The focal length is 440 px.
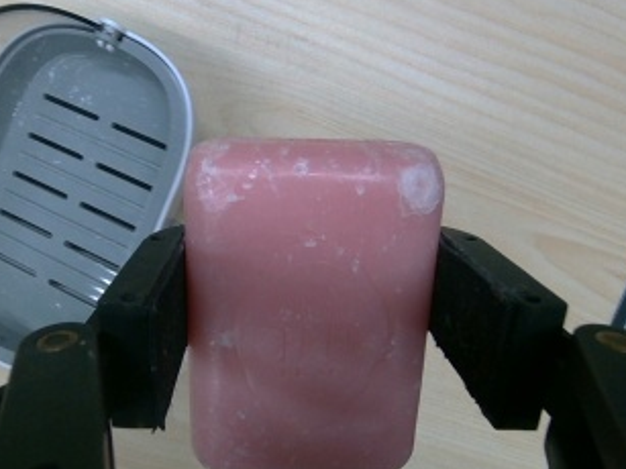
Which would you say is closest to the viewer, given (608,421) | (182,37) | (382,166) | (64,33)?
(608,421)

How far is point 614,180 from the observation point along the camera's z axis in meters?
0.238

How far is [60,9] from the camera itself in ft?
0.594

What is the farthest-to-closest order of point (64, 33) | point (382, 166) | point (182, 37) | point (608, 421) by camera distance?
point (182, 37) → point (64, 33) → point (382, 166) → point (608, 421)

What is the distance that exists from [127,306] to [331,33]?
180mm

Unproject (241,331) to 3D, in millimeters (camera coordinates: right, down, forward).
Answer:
(-13, 18, 82)

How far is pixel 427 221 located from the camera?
8.4 cm

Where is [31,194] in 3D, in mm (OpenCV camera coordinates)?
(-111, -16, 164)

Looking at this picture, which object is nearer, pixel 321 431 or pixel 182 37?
pixel 321 431

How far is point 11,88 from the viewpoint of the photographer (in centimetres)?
15.9

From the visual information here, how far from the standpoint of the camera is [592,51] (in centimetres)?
22.8

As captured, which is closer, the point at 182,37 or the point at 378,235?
the point at 378,235

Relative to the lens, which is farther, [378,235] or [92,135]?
[92,135]

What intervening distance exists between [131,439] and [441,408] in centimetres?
15.7

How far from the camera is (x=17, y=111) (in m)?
0.165

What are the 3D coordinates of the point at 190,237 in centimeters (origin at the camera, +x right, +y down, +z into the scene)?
(-2.3, 0.1, 8.2)

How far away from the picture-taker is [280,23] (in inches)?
7.95

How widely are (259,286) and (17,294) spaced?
13.7cm

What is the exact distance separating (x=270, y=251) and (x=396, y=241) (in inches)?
0.91

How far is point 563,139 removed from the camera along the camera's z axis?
231mm

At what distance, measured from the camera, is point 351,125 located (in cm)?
21.3

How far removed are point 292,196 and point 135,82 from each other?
0.367 feet

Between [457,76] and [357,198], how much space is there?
0.545 feet
